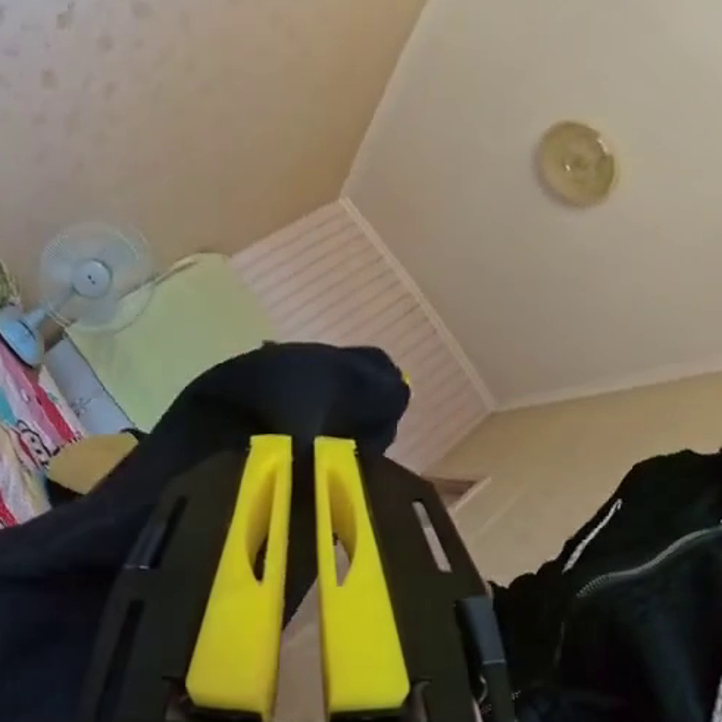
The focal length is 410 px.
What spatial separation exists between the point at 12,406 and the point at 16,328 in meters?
0.484

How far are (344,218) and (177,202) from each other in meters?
1.789

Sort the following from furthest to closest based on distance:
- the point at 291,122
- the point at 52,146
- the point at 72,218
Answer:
1. the point at 291,122
2. the point at 72,218
3. the point at 52,146

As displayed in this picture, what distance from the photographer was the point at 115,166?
1.586 metres

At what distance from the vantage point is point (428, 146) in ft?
8.575

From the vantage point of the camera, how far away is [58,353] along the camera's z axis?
2163mm

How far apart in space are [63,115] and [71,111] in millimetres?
32

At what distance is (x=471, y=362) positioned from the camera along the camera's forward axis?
147.55 inches

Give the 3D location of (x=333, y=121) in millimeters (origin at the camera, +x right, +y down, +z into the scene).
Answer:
(-137, -1552, 2497)

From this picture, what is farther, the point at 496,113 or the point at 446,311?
the point at 446,311

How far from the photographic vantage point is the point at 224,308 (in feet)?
9.058

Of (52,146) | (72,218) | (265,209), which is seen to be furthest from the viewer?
(265,209)

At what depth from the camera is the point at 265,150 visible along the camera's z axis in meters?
2.326

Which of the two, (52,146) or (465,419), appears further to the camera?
(465,419)

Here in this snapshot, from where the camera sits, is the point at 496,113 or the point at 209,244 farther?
the point at 209,244

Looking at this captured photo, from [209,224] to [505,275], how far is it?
2021 millimetres

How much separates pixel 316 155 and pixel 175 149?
1.194 meters

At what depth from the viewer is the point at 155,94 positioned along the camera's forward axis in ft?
4.638

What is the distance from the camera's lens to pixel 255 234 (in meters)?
3.208

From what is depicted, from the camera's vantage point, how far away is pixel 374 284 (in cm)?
365.4

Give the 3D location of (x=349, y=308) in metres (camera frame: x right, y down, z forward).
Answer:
(-0.093, -0.448, 3.526)

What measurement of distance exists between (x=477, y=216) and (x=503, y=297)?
62.9cm

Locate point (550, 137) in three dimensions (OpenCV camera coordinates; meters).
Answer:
(1.002, -1.200, 1.961)
